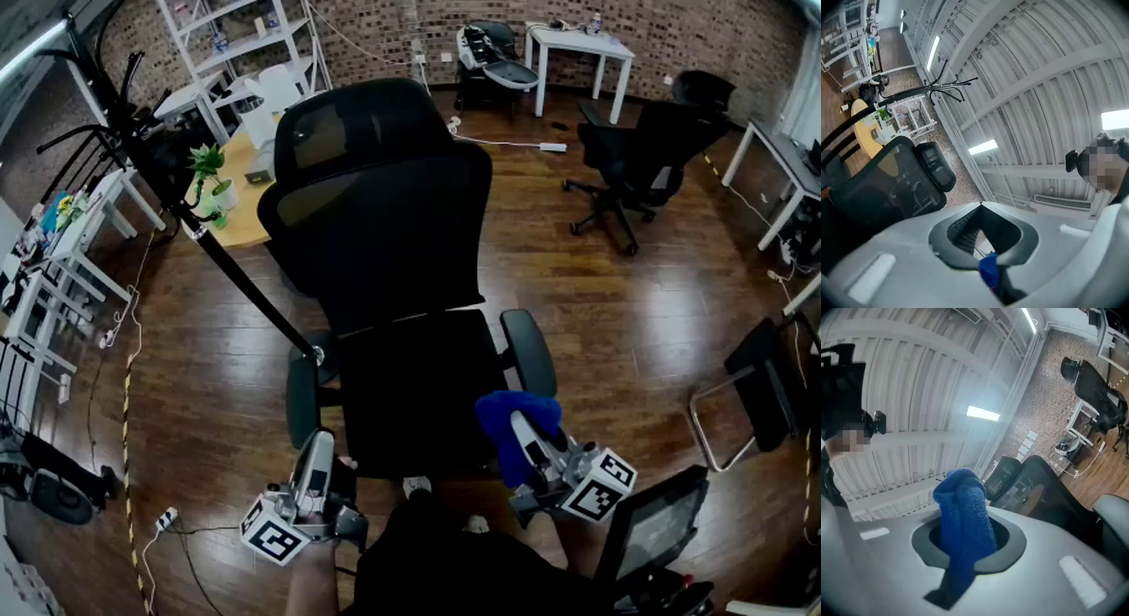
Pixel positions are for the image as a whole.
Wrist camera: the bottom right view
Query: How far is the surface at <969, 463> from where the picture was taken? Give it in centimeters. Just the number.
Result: 380
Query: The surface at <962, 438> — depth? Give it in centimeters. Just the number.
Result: 229
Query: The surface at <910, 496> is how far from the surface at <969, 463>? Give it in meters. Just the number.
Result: 2.48
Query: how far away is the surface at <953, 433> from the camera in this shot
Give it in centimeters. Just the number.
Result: 215
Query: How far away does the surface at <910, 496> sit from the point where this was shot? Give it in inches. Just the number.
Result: 81
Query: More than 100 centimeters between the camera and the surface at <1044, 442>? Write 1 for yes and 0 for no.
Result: 1
